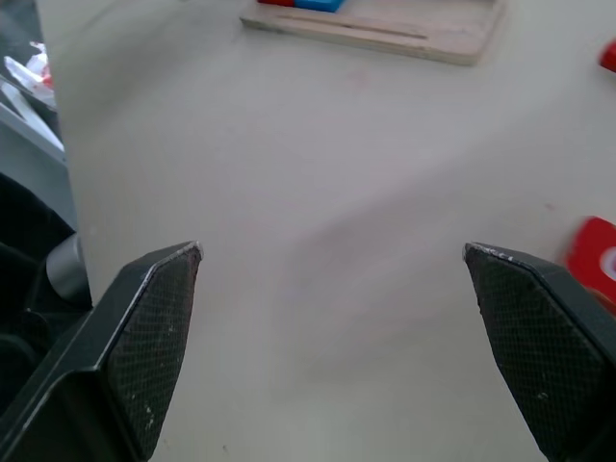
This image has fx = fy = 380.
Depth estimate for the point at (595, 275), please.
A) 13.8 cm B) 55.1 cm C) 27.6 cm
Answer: A)
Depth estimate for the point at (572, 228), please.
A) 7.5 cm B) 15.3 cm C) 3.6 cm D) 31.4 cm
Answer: B)
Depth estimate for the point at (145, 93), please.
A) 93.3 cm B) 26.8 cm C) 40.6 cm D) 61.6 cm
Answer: B)
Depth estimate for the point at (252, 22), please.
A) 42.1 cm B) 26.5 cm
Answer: B)
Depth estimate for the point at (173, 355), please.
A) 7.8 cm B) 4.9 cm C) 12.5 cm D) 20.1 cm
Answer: A)
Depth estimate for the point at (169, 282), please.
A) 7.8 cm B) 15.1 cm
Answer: A)
